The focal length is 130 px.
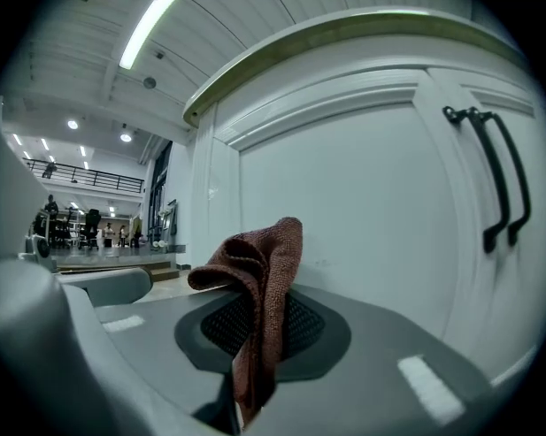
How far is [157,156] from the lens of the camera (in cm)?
427.1

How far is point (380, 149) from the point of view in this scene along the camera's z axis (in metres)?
0.084

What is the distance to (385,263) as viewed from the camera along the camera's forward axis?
7.9cm

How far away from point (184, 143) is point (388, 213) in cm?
365.9

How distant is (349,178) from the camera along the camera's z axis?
0.315ft

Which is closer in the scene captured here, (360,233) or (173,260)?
(360,233)

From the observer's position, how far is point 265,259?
8.9 cm

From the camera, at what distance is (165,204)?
2963 millimetres

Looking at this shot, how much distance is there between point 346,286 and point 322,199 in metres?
0.072

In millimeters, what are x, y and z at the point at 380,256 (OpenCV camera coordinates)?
(79, 28, 81)

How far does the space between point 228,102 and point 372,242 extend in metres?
0.270

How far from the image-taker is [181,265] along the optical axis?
209.2cm

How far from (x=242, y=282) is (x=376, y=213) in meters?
0.106

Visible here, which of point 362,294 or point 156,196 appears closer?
point 362,294

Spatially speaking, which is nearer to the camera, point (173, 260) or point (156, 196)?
point (173, 260)

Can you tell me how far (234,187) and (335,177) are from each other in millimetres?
106

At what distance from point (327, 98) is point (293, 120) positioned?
42mm

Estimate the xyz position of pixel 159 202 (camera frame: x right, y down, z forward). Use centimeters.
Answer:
(-376.2, -49.9, 362.7)

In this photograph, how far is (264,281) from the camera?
0.085 meters

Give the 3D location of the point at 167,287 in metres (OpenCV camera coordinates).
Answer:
(-1.270, 0.851, 1.253)

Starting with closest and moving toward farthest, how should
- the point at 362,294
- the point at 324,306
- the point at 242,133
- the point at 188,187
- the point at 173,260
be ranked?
the point at 324,306 < the point at 362,294 < the point at 242,133 < the point at 173,260 < the point at 188,187

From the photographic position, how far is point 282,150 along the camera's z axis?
0.126 m

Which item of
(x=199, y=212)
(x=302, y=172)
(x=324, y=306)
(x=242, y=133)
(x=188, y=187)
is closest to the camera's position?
(x=324, y=306)
